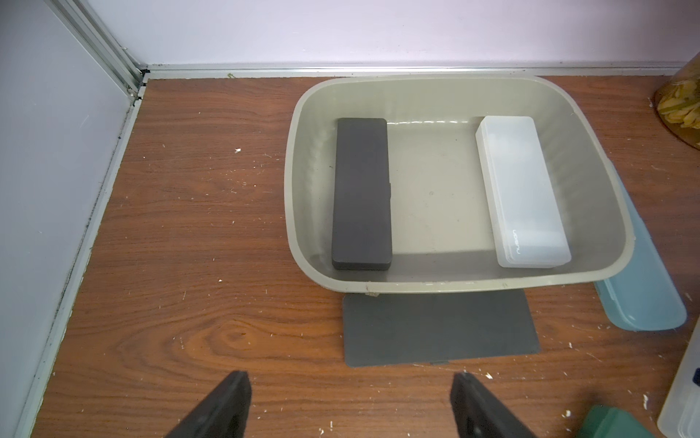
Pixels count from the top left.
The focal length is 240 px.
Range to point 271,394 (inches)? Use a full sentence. Point 271,394 appears at a camera distance of 9.9 in.
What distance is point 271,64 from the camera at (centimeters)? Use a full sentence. From the viewpoint of this photo, point 271,64 is 42.7 cm away.
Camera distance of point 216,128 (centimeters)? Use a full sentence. Point 216,128 sits 37.5 cm from the camera.
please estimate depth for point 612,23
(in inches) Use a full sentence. Point 612,23 has a depth from the camera of 15.4 in.
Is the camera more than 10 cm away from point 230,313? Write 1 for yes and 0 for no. 1
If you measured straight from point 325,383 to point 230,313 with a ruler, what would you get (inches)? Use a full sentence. The Euclidean distance from point 325,383 to point 230,313 measures 5.0 in.
